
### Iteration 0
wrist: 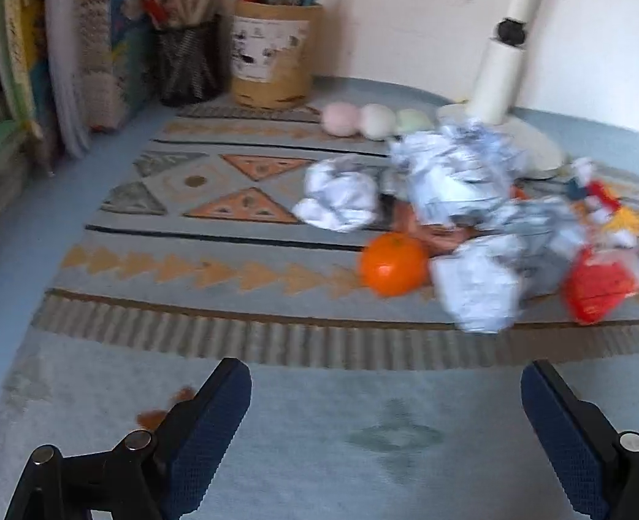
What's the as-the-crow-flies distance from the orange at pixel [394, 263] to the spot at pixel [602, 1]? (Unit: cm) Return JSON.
{"answer_cm": 48.6}

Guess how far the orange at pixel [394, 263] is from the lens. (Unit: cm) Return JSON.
{"answer_cm": 20.4}

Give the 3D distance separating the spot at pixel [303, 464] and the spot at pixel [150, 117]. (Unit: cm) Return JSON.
{"answer_cm": 37.6}


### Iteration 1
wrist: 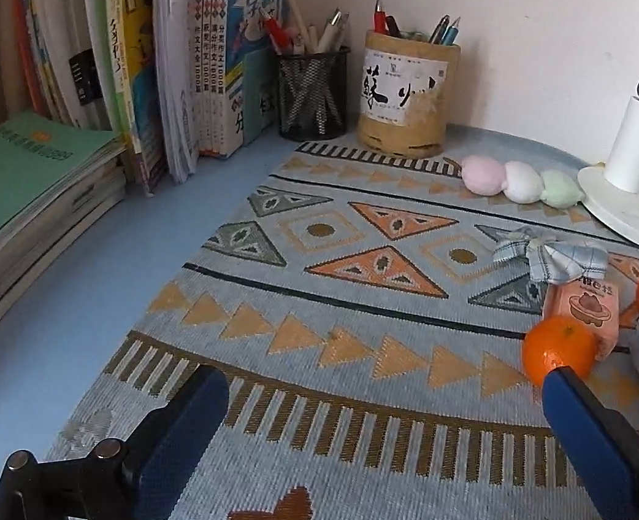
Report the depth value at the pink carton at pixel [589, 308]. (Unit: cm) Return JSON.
{"answer_cm": 16.8}

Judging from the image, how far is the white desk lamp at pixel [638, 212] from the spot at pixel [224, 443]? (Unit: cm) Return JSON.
{"answer_cm": 38.1}

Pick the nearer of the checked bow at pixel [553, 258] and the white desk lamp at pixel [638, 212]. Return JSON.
{"answer": "checked bow"}

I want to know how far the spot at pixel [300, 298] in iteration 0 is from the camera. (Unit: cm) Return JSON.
{"answer_cm": 21.2}

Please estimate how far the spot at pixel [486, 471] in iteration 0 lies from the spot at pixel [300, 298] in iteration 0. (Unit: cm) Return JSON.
{"answer_cm": 13.3}


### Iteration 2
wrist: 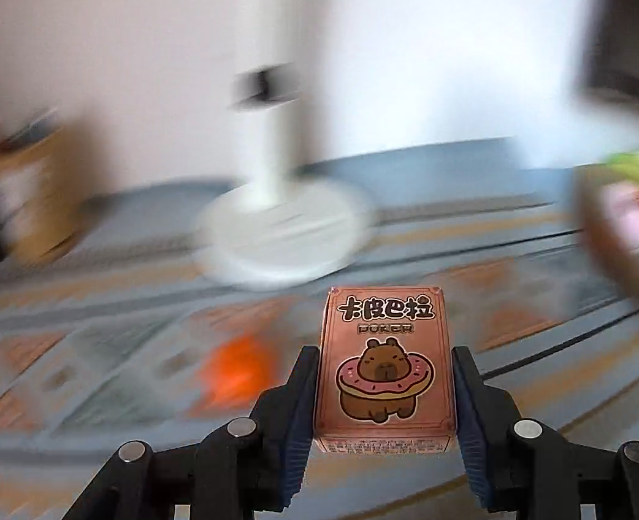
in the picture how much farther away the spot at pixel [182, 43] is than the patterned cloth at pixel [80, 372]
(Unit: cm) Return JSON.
{"answer_cm": 8.7}

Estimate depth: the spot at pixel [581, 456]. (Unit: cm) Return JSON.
{"answer_cm": 5.9}

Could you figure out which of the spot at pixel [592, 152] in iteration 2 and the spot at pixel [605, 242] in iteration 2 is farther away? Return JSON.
{"answer": "spot at pixel [592, 152] in iteration 2"}

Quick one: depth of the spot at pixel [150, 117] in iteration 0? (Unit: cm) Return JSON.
{"answer_cm": 37.0}

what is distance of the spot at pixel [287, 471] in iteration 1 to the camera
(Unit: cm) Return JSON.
{"answer_cm": 13.3}

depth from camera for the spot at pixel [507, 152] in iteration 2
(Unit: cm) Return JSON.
{"answer_cm": 45.6}

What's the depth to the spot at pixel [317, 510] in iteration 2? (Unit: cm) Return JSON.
{"answer_cm": 16.2}

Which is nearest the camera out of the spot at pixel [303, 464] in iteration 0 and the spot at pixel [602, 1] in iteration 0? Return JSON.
{"answer": "spot at pixel [303, 464] in iteration 0"}

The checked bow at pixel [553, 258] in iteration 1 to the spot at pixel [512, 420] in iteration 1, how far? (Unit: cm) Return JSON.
{"answer_cm": 10.2}

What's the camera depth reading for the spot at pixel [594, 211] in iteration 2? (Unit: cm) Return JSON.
{"answer_cm": 31.0}

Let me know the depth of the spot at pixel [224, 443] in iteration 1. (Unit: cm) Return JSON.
{"answer_cm": 14.2}

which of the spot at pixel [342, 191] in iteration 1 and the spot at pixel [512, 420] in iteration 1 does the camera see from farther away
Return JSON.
{"answer": "spot at pixel [342, 191] in iteration 1"}

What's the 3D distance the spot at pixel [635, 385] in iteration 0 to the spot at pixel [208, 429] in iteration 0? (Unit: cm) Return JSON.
{"answer_cm": 24.7}

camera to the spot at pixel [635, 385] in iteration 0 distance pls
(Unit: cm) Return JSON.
{"answer_cm": 16.9}

